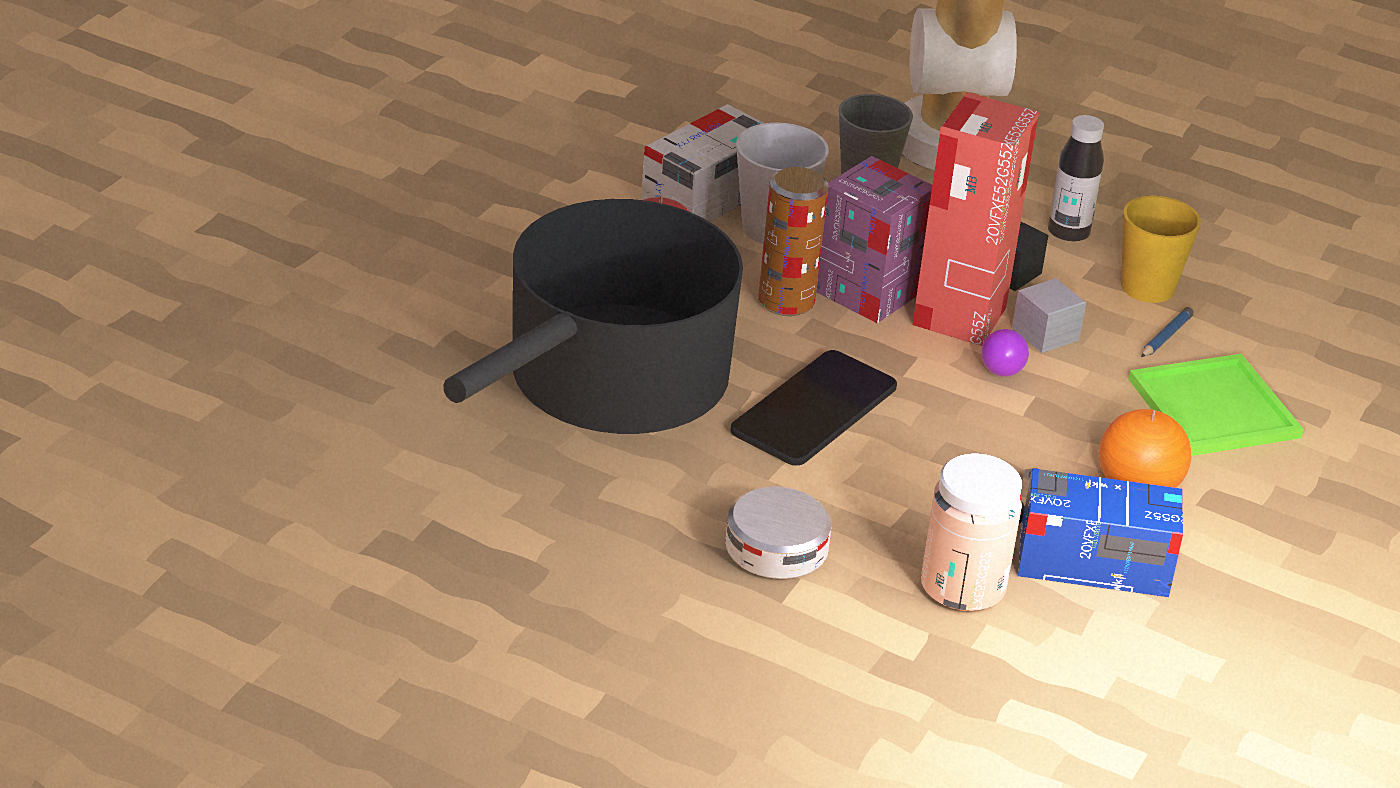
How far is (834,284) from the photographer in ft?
8.25

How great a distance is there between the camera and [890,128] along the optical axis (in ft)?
8.82

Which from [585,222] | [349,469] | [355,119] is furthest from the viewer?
[355,119]

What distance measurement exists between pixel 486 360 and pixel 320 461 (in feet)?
0.65

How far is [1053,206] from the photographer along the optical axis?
263.4cm

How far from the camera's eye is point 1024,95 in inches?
112.68

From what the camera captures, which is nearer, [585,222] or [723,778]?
[723,778]

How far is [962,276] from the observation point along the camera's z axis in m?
2.45

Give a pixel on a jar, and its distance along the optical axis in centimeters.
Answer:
(972,532), 212.8 centimeters

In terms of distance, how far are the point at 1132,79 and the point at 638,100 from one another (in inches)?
21.24

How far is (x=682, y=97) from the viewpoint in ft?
9.21

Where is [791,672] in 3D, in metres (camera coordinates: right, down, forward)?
(0.071, 0.217, 2.110)

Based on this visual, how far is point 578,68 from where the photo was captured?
2.84 m

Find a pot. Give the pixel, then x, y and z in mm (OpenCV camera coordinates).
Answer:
(621, 286), at (-72, -98, 2480)

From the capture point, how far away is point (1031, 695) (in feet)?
6.92

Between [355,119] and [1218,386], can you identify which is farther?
[355,119]

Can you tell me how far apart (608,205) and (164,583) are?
0.55 meters

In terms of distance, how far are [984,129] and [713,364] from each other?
317 mm

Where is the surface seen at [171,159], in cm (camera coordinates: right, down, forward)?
(-51.6, -22.9, 264.3)
